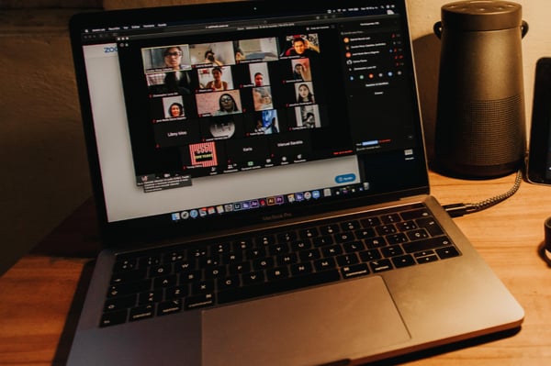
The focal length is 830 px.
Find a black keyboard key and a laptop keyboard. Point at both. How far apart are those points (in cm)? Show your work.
Black keyboard key: at (277, 286), depth ≈ 61.3 cm
Laptop keyboard: at (270, 261), depth ≈ 63.8 cm
Offset across the image ≈ 1.7 cm
Depth offset = 63.8 - 61.3 = 2.5 cm
Distance = sqrt(offset across the image^2 + depth offset^2) = sqrt(1.7^2 + 2.5^2) = 3.0 cm
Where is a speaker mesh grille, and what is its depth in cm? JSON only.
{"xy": [493, 131], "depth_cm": 73.4}
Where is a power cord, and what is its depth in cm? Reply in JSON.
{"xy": [483, 204], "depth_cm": 71.0}
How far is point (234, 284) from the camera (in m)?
0.62
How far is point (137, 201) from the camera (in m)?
0.67
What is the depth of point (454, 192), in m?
0.74
